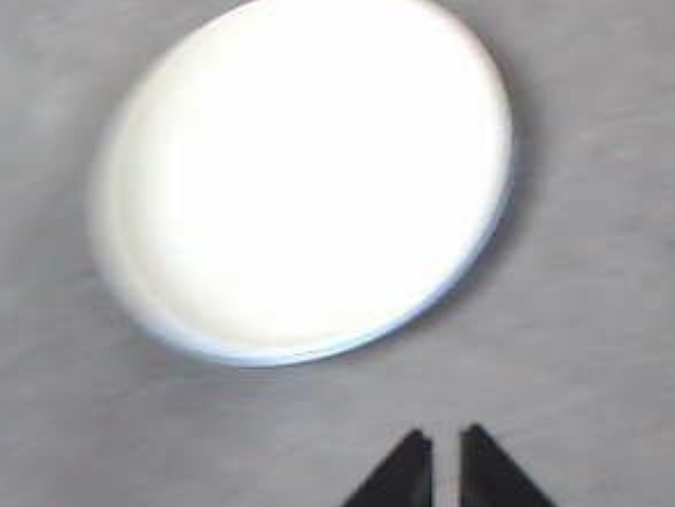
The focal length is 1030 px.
How wide does the blue plate @ (239, 352) measure?
Answer: 231 mm
What's the range from the camera to the white plate @ (304, 168)?
Answer: 527 mm
how far is it the blue plate @ (239, 352) to the white plate @ (304, 168)
Answer: 105 mm
